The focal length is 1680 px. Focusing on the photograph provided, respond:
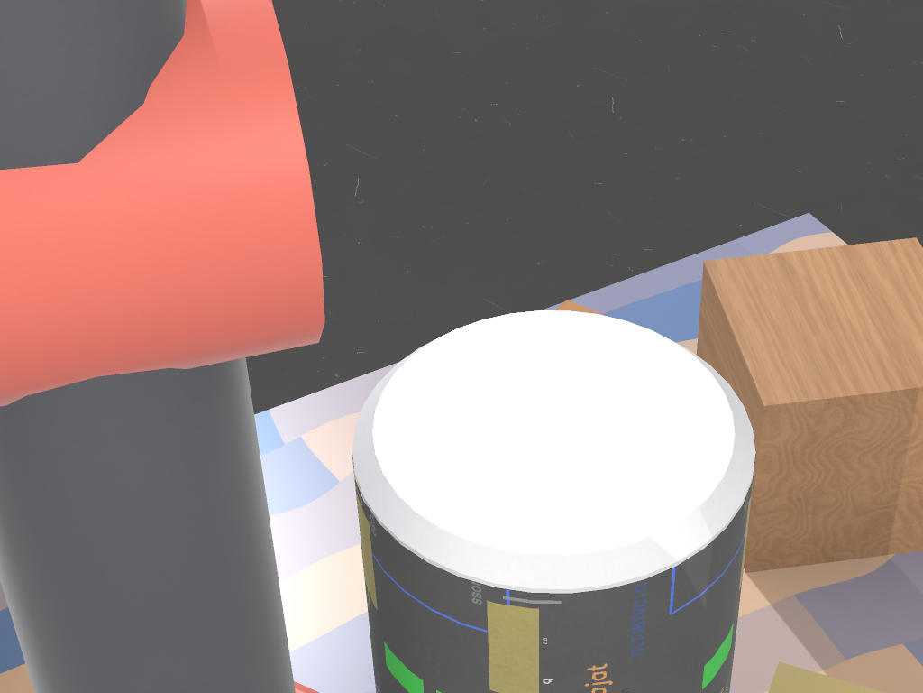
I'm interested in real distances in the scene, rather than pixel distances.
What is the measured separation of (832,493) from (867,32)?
6.591ft

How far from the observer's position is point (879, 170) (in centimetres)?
204.9

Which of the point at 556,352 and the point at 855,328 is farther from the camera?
the point at 855,328

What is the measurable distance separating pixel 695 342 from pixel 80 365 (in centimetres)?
29.6

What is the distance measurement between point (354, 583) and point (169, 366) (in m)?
0.198

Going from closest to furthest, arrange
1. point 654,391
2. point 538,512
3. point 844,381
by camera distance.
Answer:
point 538,512 < point 654,391 < point 844,381

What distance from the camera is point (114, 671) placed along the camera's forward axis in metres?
0.271

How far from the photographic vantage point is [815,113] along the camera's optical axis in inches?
84.74

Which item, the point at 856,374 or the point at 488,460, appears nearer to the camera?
the point at 488,460

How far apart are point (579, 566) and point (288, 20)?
2.177 m

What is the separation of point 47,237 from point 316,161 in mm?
1908

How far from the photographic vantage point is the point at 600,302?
51.1cm

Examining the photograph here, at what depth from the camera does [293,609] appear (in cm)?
42.0

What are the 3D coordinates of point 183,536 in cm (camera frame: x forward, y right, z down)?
(25.7, -4.3, 2.9)

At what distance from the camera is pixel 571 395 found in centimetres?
31.3

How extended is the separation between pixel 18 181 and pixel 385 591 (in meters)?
0.125

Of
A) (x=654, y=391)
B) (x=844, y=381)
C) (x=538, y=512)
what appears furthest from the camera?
(x=844, y=381)

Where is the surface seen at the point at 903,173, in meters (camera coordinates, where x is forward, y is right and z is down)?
(2.041, 0.538, -0.210)

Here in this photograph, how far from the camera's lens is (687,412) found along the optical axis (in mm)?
308

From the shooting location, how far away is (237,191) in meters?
0.214

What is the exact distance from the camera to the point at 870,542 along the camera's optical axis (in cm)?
42.4

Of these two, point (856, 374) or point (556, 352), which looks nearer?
point (556, 352)

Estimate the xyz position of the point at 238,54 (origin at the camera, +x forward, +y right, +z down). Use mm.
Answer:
(214, -28, -37)
